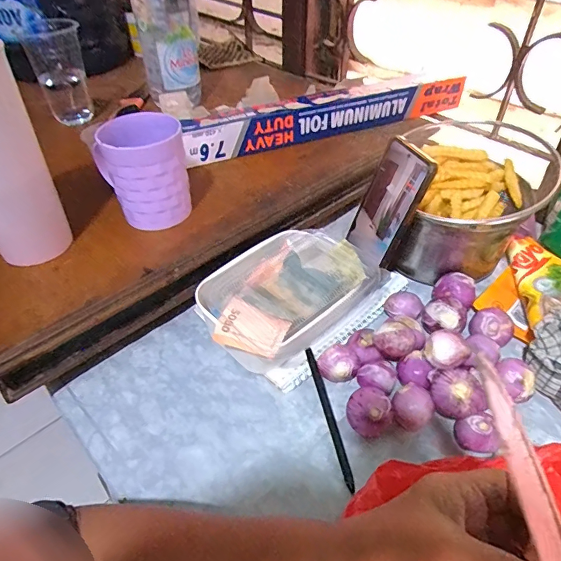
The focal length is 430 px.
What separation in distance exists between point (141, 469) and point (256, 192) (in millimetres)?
323

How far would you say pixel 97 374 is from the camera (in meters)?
0.438

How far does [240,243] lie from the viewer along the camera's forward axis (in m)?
0.478

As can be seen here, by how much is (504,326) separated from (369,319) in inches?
5.39

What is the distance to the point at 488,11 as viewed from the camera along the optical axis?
0.620 m

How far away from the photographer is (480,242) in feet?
1.602

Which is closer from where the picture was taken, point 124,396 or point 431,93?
point 124,396

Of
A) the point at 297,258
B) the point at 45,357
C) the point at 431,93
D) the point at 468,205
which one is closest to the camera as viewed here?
the point at 45,357

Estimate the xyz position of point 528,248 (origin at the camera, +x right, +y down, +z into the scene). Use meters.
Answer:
(0.316, -0.041, 0.548)

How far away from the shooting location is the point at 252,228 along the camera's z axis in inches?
19.16

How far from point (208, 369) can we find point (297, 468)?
133 millimetres

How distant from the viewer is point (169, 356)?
448mm

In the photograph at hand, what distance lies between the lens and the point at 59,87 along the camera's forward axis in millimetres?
649

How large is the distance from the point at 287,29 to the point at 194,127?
1.281 feet

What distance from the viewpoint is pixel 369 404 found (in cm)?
37.6

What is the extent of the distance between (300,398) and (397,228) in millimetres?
203

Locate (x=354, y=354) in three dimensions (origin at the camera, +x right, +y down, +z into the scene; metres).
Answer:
(0.071, 0.071, 0.412)

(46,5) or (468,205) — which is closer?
(468,205)

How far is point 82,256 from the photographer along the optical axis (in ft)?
1.450

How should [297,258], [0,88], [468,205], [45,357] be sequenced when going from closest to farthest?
1. [0,88]
2. [45,357]
3. [297,258]
4. [468,205]

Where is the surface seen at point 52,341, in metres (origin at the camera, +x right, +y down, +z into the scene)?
(-0.200, 0.054, 0.378)

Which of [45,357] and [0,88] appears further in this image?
[45,357]

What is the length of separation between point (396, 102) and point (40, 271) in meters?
0.528
